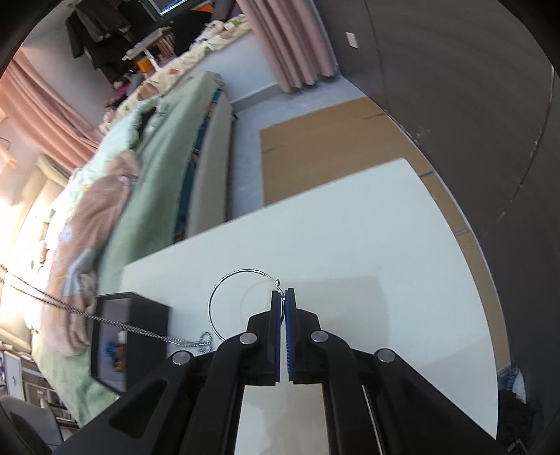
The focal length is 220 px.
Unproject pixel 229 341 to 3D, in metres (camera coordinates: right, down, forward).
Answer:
(-0.019, 0.043, 0.072)

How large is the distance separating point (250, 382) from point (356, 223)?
0.159 meters

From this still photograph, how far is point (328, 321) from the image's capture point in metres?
0.154

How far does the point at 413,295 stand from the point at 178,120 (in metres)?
0.841

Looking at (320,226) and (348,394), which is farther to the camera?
(320,226)

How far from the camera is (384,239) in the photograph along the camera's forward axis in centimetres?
16.8

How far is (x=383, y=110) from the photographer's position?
924mm

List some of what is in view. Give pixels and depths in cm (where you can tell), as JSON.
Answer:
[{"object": "white table", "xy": [386, 245], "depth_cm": 16.5}, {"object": "hoop earring", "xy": [234, 301]}, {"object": "black box", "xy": [129, 343], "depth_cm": 14.8}]

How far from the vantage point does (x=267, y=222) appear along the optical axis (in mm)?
229

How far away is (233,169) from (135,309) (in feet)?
3.360

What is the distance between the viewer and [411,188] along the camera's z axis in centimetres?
17.8

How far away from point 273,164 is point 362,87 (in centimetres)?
76.3

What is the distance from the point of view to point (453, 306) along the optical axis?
0.378 feet

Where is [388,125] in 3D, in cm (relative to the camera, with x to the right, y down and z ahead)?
(51.2, -49.5, 85.9)

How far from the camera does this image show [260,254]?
21.2cm

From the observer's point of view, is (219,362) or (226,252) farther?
(226,252)

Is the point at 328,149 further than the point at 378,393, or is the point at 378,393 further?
the point at 328,149

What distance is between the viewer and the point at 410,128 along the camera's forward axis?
0.732 m
